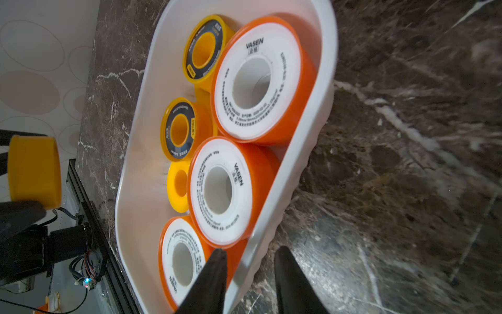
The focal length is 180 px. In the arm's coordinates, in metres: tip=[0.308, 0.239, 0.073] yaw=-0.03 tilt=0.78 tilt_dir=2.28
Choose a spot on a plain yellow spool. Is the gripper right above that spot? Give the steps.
Plain yellow spool: at (178, 169)
Going straight down, the gripper lands at: (251, 256)
Offset right in the image ≈ -0.120 m
Offset up in the image ≈ 0.043 m
Image right, in the arm's axes = (cos(yaw), sin(yaw)) = (cos(-0.03), sin(-0.03)) = (1.000, -0.030)
Image up, in the arm's axes = (-sin(yaw), cos(yaw)) = (0.030, 1.000)
Move = offset right × image right + offset up × image up = -0.120 × (1.000, -0.030) + 0.043 × (0.030, 1.000) = (-0.119, 0.047) m
Goal = tip + move = (0.308, 0.239) + (-0.119, 0.047) = (0.189, 0.286) m
Distance to move = √((-0.119)² + 0.047²) = 0.128 m
Lined up (within 0.02 m)? 0.128 ≥ 0.02, so no
